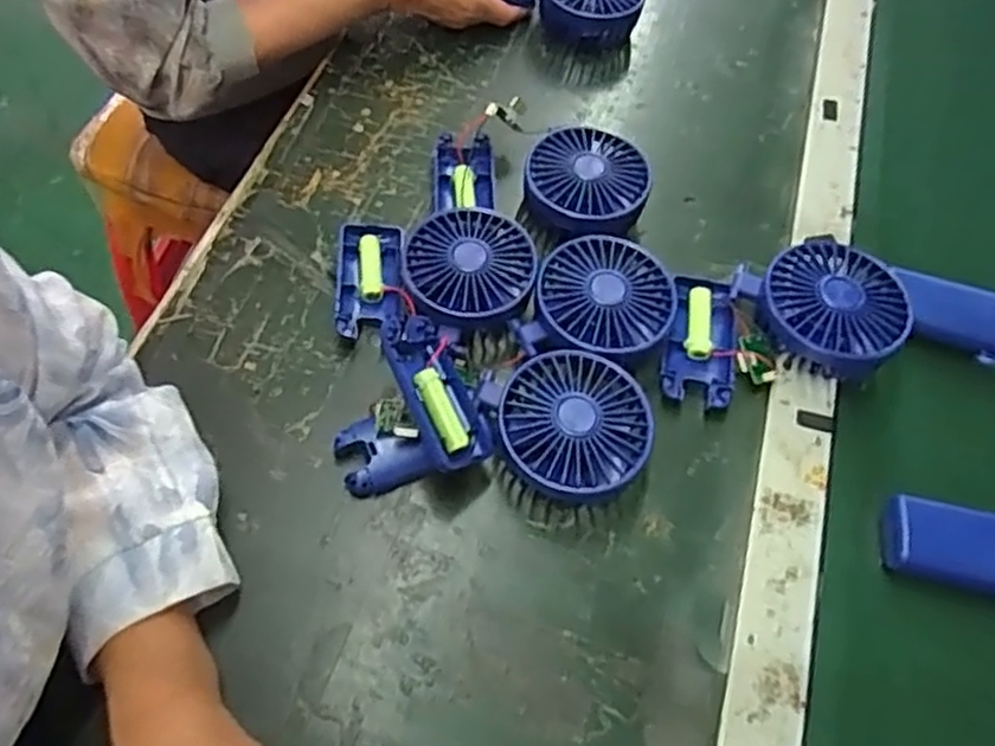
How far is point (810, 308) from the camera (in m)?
0.499
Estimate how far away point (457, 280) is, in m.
0.514
